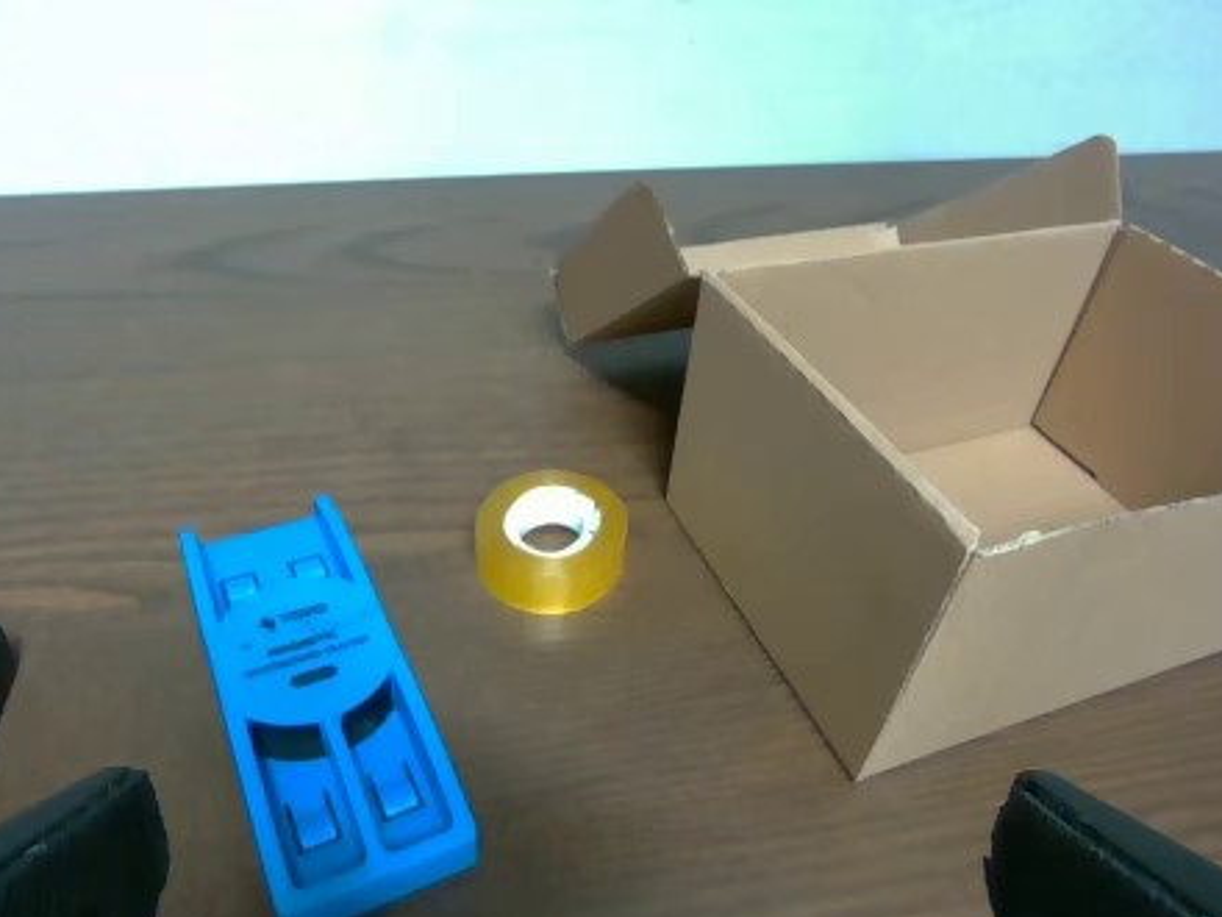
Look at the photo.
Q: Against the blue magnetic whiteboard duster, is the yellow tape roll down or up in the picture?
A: Up
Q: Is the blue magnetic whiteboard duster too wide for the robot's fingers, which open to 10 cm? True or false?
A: False
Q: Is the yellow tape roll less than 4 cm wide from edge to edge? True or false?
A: False
